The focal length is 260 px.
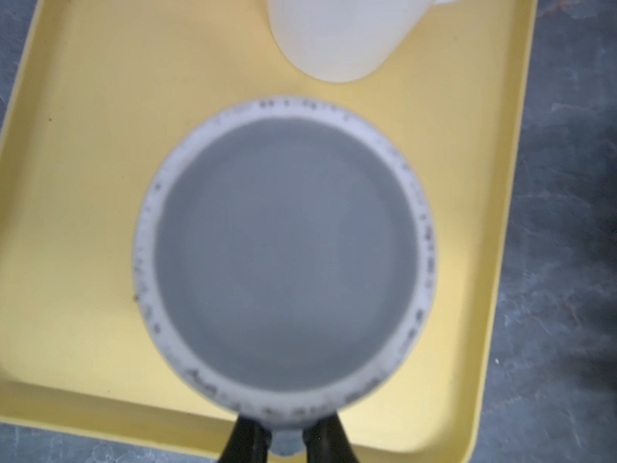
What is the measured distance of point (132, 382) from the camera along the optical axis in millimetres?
130

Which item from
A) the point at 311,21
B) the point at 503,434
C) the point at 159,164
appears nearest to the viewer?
the point at 311,21

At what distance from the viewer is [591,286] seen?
0.586 feet

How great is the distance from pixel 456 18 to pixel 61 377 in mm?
301

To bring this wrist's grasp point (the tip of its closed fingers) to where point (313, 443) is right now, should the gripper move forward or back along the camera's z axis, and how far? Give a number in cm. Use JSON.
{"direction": "back", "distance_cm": 3.4}

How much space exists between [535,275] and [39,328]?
28.8 centimetres

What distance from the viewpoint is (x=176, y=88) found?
0.471 ft

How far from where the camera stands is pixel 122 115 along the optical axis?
5.42 inches

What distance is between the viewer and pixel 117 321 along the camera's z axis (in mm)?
131

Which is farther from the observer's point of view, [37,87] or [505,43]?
[505,43]

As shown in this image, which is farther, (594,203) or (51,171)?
(594,203)

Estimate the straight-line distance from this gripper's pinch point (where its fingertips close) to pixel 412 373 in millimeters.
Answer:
94

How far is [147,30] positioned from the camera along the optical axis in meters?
0.143

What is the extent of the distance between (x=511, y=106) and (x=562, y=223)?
7.8 cm

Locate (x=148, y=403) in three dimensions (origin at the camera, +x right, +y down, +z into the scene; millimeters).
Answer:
(-86, 87, 131)

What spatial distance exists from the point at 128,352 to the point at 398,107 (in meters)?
0.203

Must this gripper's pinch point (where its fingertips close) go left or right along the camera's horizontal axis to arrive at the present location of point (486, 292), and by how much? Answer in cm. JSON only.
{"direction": "right", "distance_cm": 10.8}

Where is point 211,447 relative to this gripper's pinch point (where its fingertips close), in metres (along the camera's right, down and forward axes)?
(-0.041, 0.050, 0.033)

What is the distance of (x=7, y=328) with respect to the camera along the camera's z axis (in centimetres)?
12.1

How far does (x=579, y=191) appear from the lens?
0.182 metres

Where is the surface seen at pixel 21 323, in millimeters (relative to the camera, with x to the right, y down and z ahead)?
(-151, 45, 123)

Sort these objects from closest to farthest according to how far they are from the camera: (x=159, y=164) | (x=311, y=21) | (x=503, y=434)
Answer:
(x=311, y=21) < (x=159, y=164) < (x=503, y=434)

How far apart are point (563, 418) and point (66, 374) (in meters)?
0.289

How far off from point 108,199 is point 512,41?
25.7 cm

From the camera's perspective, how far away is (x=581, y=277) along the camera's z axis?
178mm

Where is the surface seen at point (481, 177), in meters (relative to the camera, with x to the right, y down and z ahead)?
(0.105, -0.031, 0.168)

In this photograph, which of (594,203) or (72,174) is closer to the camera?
(72,174)
